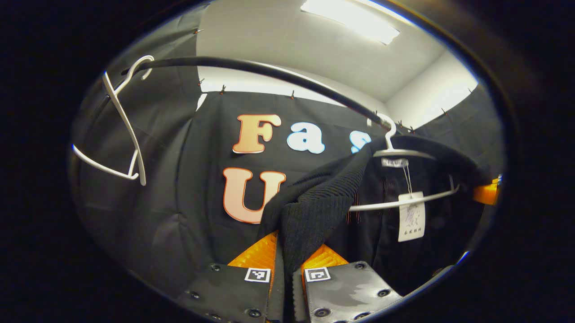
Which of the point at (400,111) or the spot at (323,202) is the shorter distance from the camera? spot at (323,202)
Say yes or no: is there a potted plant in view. No, there isn't.
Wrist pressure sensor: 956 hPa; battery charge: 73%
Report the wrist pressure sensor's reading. The wrist pressure sensor reads 956 hPa.
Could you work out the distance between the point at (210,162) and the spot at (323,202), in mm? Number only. 821
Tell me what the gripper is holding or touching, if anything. The gripper is holding a piece of dark ribbed fabric between its fingers.
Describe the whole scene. A wide, rounded view shows a dark rail with white hangers in front of black cloth, with large colorful letters on the cloth. A gripper with orange parts and square black-and-white markers is at the bottom, next to a dark garment, and a white tag hangs on the right. A bright ceiling light shines above.
